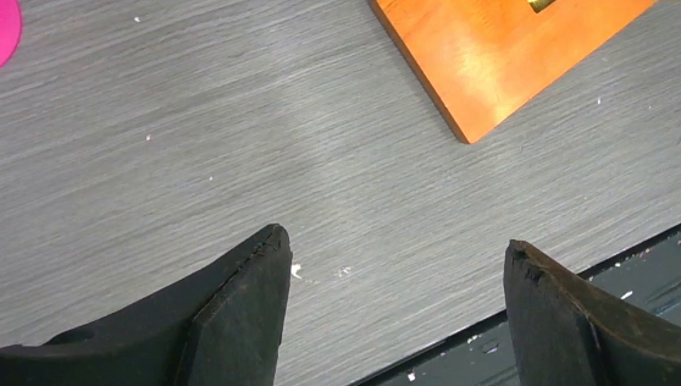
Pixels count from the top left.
Operator: point [560, 364] vs point [9, 254], which is further away
Robot: point [9, 254]
Operator: Point [599, 142] and point [252, 260]: which is further from the camera?
Robot: point [599, 142]
Operator: How far from the camera would you say point [521, 80] is? (Unit: millimetres) Leave out the unit.
Robot: 362
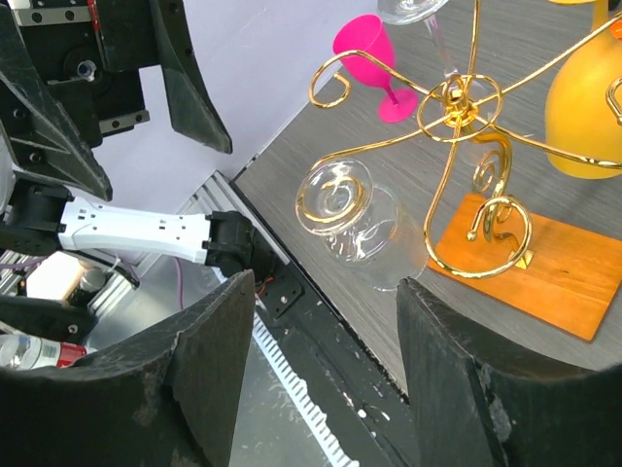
Operator: point [298, 351] vs point [552, 234], which is further away
Robot: point [298, 351]
Operator: Point [124, 332] and point [103, 30]: which is further from the camera?
Robot: point [124, 332]
Operator: How far from the camera would you say point [331, 140] is? (Unit: millimetres) Leave out the unit.
Robot: 801
